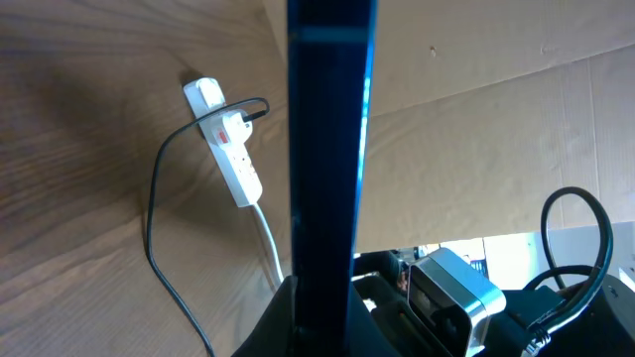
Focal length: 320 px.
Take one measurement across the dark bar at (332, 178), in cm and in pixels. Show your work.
Real size ≈ 1.1 cm
Endpoints: (291, 178), (361, 178)
Size in pixels = 361 − 291 = 70 px
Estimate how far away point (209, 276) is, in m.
0.434
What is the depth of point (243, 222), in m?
0.535
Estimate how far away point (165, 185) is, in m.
0.396
